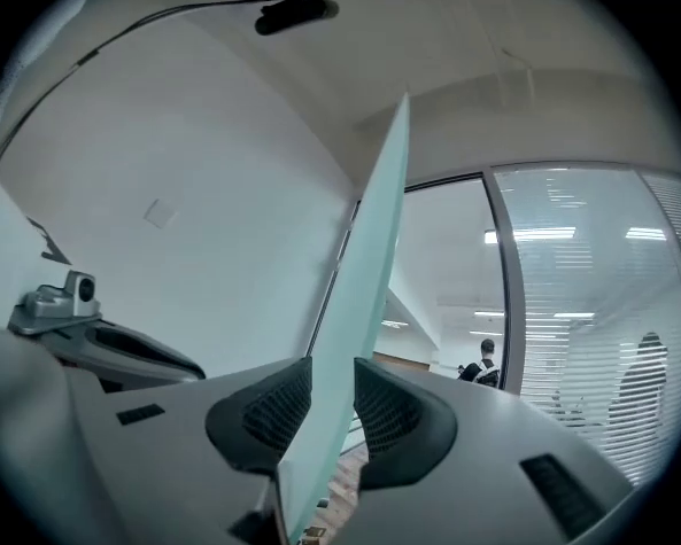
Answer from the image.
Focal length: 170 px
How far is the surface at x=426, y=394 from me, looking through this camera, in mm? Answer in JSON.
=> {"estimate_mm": 60}
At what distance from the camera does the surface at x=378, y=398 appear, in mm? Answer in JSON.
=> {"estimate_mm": 79}
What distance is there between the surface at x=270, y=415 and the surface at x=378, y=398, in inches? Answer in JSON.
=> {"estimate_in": 2.2}
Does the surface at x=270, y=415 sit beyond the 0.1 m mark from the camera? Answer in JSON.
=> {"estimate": false}
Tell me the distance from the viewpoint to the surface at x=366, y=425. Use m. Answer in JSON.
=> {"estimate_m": 0.084}
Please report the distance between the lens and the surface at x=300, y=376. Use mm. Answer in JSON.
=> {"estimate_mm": 88}
